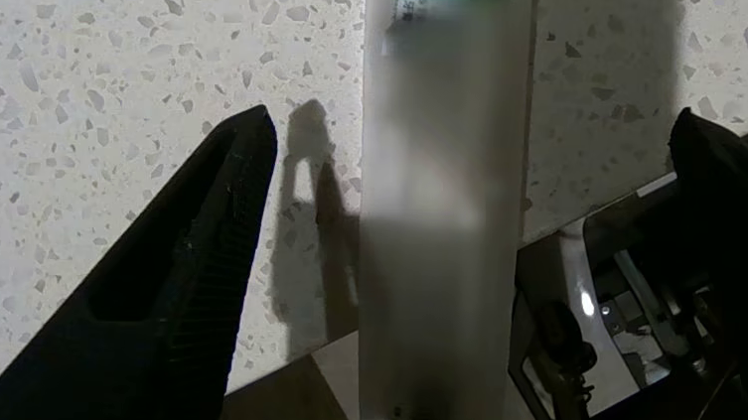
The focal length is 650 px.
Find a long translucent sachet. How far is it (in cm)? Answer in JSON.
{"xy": [449, 97], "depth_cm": 13.5}
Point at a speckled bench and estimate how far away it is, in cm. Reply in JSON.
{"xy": [34, 97], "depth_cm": 16.4}
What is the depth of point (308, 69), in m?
0.16
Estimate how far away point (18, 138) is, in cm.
16.6
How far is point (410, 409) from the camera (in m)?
0.10
